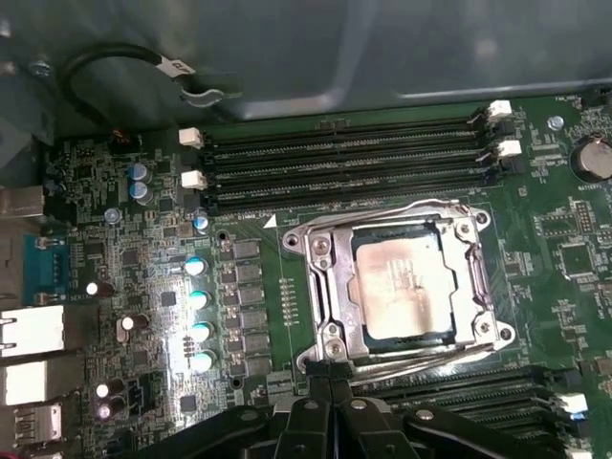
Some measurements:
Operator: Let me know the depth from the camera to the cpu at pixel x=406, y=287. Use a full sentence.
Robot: The depth of the cpu at pixel x=406, y=287 is 6.8in.
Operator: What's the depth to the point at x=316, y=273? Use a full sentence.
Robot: The point at x=316, y=273 lies at roughly 6.9in from the camera.
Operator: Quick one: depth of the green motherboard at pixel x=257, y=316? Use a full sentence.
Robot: The camera sees the green motherboard at pixel x=257, y=316 at a depth of 6.6in.
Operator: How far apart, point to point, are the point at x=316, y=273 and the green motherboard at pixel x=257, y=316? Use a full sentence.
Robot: The segment joining the point at x=316, y=273 and the green motherboard at pixel x=257, y=316 has a length of 1.3in.
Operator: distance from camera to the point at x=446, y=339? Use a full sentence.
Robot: From where the picture was taken, the point at x=446, y=339 is about 6.8in away.
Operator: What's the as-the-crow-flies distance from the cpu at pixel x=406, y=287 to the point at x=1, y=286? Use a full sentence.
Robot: The estimated distance from the point at x=1, y=286 to the cpu at pixel x=406, y=287 is 6.6in.
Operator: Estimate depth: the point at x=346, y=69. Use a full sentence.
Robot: Seen from the camera, the point at x=346, y=69 lies at a depth of 6.5in.
